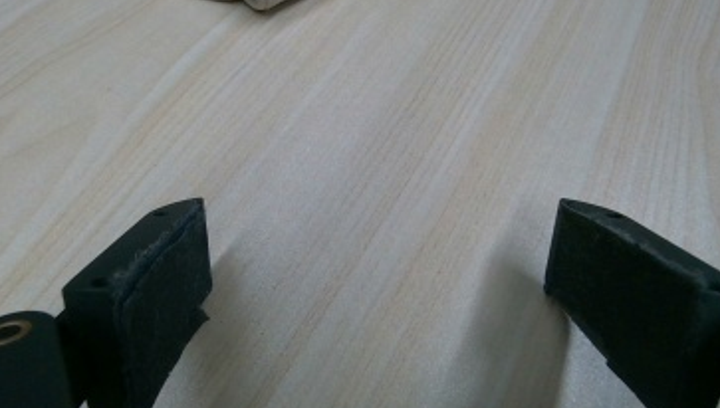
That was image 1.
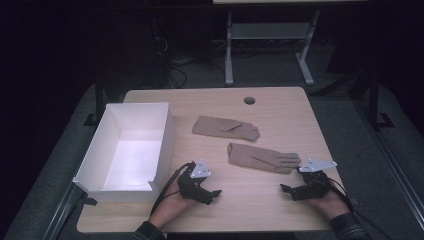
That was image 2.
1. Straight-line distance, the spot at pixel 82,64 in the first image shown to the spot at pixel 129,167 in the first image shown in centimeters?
4.6 cm
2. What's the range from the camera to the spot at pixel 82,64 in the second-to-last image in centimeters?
13.2 cm
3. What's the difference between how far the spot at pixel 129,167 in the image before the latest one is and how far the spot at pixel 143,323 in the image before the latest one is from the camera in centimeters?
5.2 cm
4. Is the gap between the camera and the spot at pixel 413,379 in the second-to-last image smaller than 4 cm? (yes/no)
no
